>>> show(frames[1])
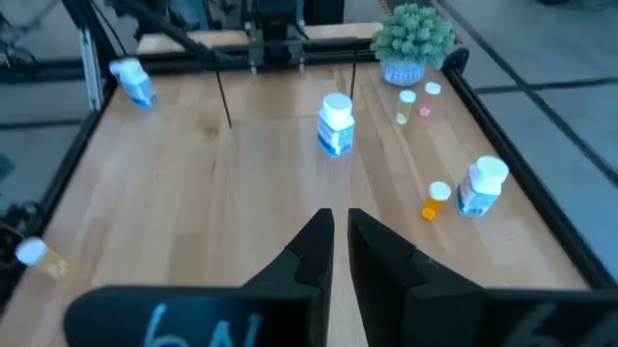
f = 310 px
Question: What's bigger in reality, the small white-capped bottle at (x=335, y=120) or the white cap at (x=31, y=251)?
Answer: the small white-capped bottle

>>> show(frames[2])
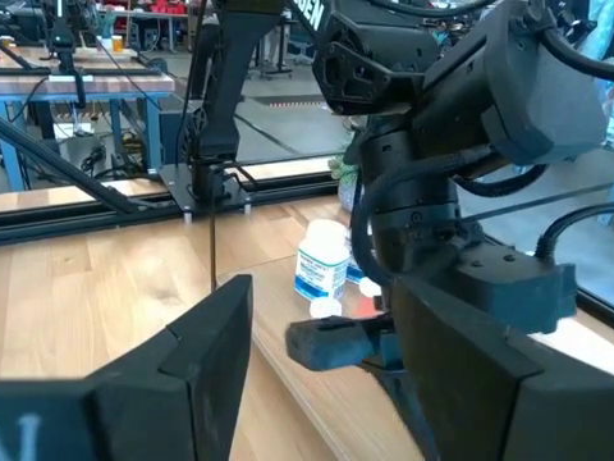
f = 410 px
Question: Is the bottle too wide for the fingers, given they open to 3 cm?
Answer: yes

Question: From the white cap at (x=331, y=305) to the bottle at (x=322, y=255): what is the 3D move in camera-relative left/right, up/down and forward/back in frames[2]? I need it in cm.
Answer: left by 1.1 cm, then up by 5.4 cm, then back by 1.3 cm

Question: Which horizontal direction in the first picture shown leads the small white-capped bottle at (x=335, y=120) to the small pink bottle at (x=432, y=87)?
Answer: right

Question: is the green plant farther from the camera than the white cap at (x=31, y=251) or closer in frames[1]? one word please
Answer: farther

